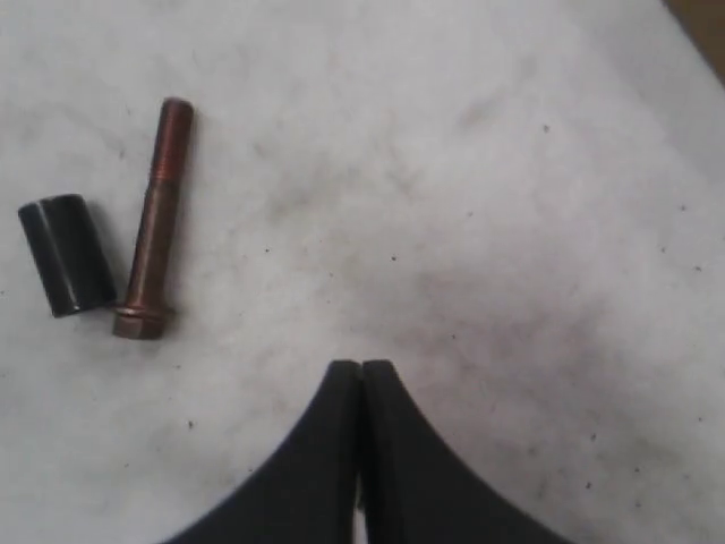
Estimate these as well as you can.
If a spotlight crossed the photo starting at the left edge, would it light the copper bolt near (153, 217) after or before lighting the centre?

before

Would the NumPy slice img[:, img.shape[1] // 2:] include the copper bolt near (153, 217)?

no

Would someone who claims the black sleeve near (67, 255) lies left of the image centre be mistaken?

no

